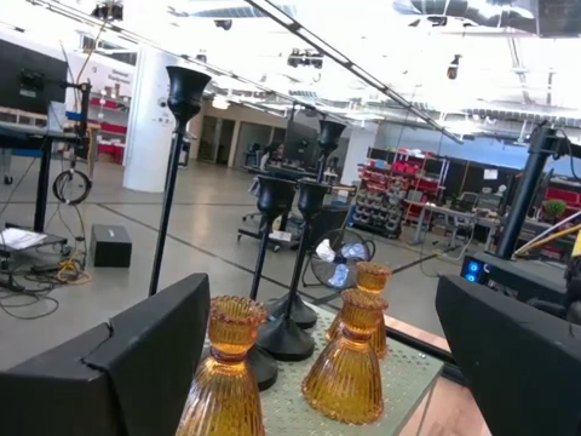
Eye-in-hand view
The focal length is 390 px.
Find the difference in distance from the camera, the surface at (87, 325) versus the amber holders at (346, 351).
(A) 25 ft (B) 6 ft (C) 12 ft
(B)
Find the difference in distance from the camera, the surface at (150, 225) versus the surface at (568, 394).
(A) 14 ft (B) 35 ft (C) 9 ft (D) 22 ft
(A)
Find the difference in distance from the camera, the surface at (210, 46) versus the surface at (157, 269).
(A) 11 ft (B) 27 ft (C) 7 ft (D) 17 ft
(D)
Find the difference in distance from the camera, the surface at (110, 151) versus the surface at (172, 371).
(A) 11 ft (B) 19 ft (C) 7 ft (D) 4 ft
(B)
